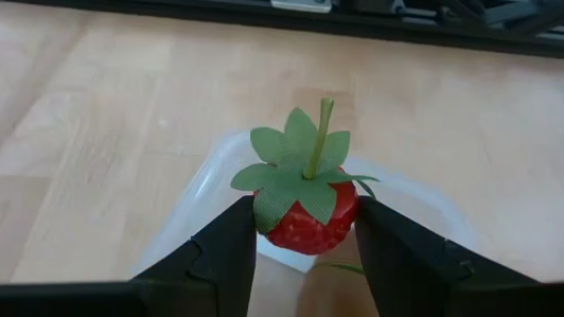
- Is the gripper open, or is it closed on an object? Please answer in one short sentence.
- The gripper is closed on a red artificial strawberry.
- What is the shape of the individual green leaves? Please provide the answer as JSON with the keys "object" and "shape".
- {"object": "green leaves", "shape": "pointed oval"}
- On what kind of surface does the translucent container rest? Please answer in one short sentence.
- The translucent container rests on a light wooden surface.
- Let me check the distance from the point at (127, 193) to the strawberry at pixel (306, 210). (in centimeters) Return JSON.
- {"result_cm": 14.0}
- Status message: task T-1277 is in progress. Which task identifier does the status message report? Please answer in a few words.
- Task T-1277.
